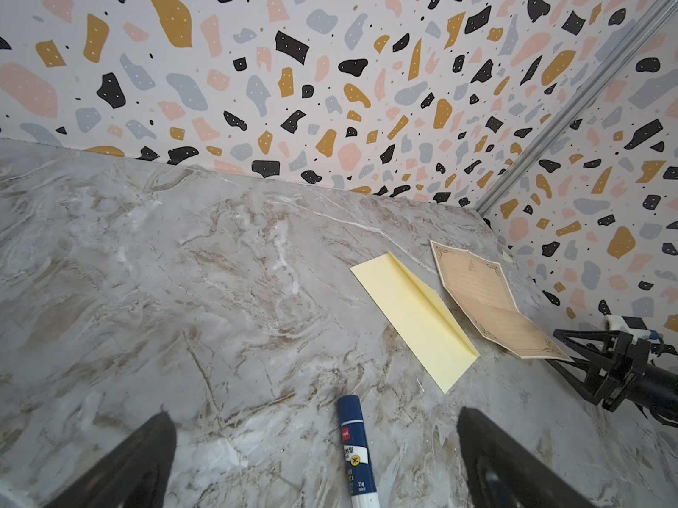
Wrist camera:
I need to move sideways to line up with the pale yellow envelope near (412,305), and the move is 16.4 centimeters to the right.
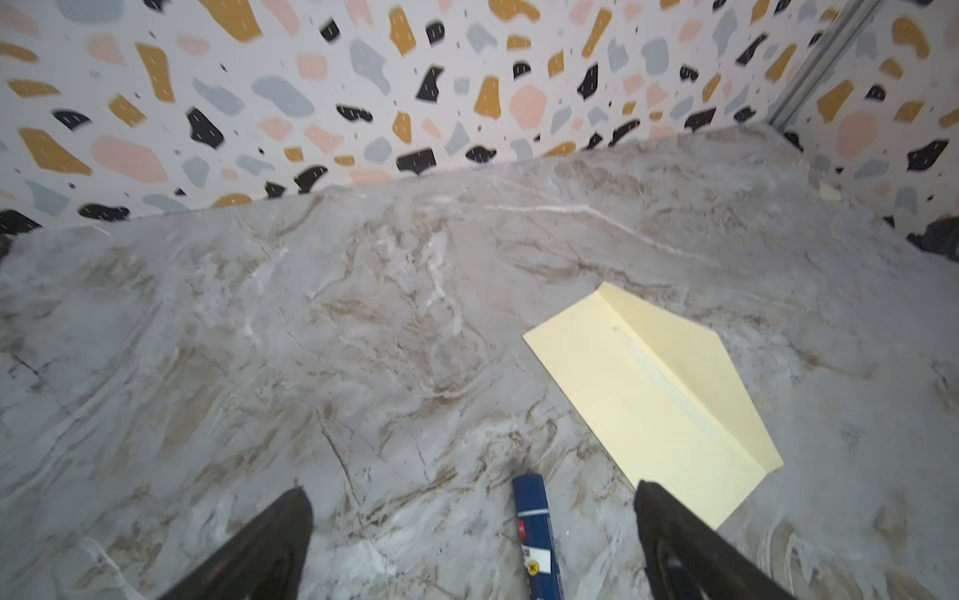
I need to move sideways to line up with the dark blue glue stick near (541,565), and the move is 5.1 centimeters to the right.
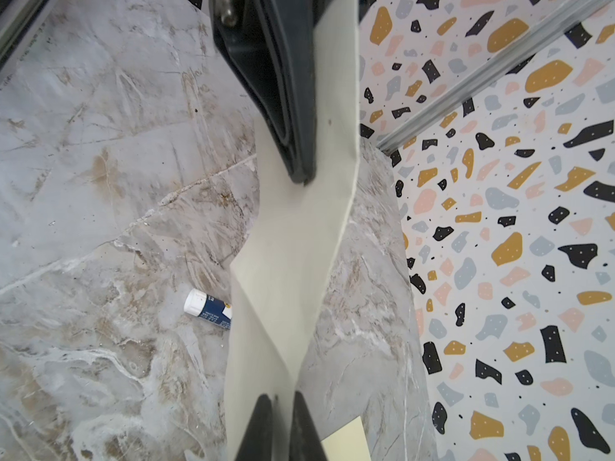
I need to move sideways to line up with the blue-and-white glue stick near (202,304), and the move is 8.1 centimeters to the left.
